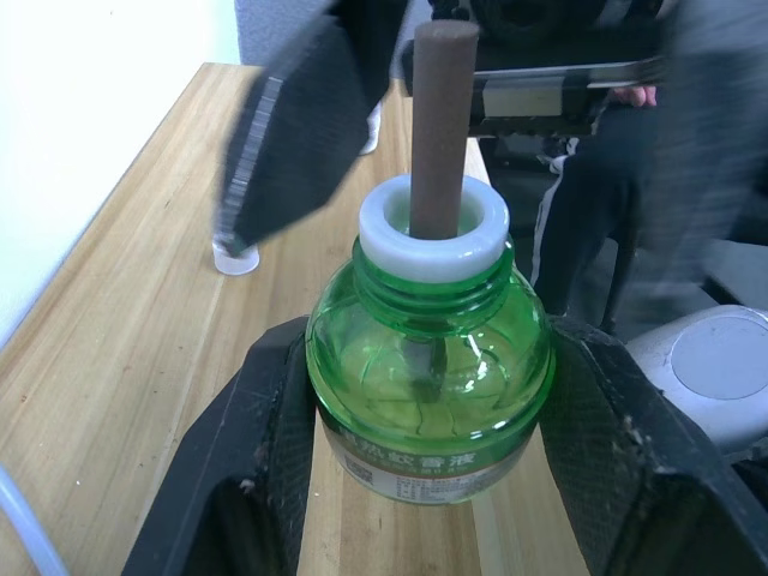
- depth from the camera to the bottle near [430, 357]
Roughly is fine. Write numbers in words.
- Three inches
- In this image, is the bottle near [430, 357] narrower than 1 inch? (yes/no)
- No
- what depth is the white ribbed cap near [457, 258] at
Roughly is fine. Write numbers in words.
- Two inches
